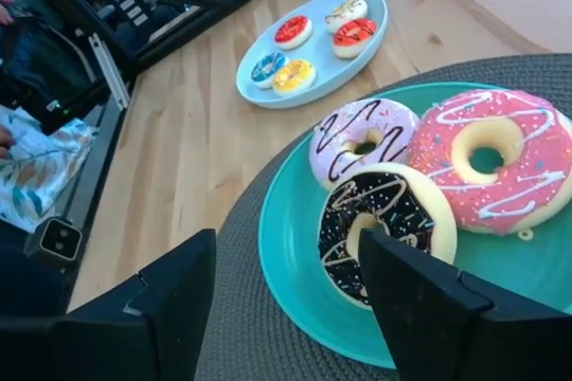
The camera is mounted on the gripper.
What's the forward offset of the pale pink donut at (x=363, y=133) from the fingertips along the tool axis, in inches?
6.2
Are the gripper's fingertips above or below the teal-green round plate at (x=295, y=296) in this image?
Above.
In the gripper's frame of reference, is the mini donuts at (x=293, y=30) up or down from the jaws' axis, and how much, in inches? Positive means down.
-3.6
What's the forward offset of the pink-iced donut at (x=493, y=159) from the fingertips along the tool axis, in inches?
3.8
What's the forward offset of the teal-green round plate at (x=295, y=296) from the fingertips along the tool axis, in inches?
3.5
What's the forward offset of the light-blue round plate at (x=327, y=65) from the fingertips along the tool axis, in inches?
11.9
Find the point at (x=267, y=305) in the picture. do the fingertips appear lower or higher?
Higher.
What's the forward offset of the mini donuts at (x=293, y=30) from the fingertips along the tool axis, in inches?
14.9
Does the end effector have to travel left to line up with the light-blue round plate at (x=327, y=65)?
Nope.
